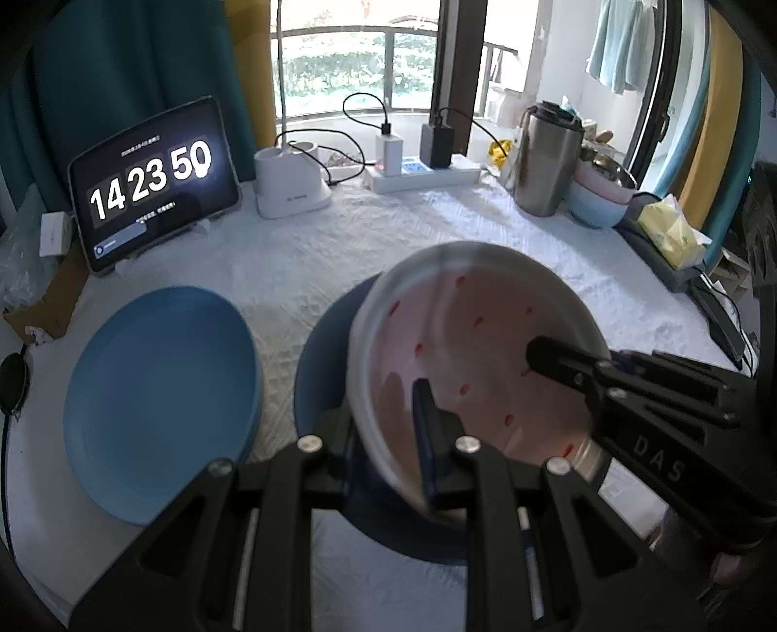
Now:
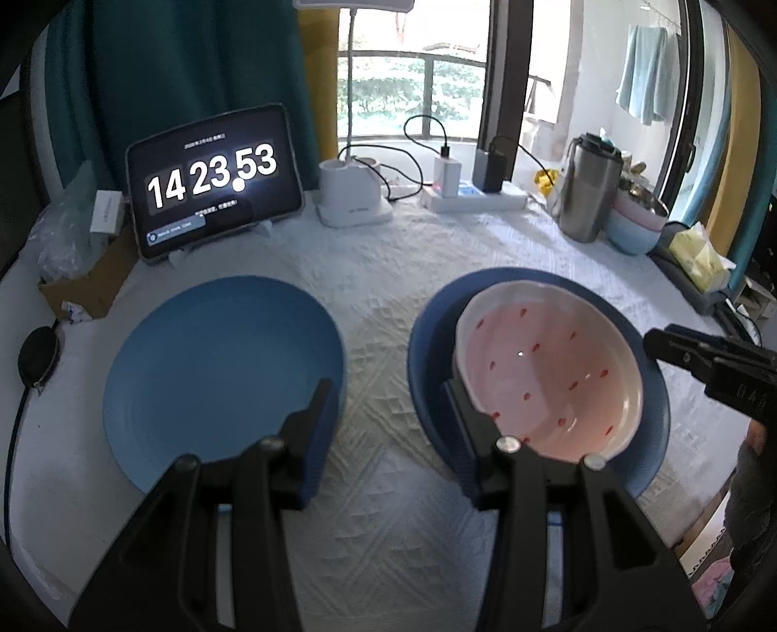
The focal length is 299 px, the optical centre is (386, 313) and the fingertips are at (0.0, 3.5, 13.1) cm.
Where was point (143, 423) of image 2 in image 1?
[102, 445]
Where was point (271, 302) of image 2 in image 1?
[198, 312]
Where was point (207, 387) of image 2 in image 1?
[150, 404]
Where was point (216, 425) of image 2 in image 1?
[161, 442]
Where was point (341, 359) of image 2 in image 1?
[255, 368]
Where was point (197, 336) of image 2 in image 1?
[137, 352]
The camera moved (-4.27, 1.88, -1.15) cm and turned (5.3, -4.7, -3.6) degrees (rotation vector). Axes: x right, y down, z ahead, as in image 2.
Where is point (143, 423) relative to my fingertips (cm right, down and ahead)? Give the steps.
In image 1: (102, 445)
Lens distortion: too large to triangulate
Estimated depth ~ 15.7 cm
Right of the camera ~ -18.2 cm
Down from the camera ~ 8.2 cm
Offset = (right, down, depth) - fingertips = (-18.2, 8.2, 15.7) - (0.0, 3.5, 13.1) = (-18.2, 4.7, 2.6) cm
Between the fingers? no
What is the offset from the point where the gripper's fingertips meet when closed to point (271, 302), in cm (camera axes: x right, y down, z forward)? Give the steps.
In image 1: (198, 312)
Lens distortion: too large to triangulate
Estimated depth ~ 23.7 cm
Right of the camera ~ -9.6 cm
Down from the camera ~ -0.9 cm
Offset = (right, down, depth) - fingertips = (-9.6, -0.9, 23.7) - (0.0, 3.5, 13.1) = (-9.6, -4.4, 10.6) cm
Between the fingers? no
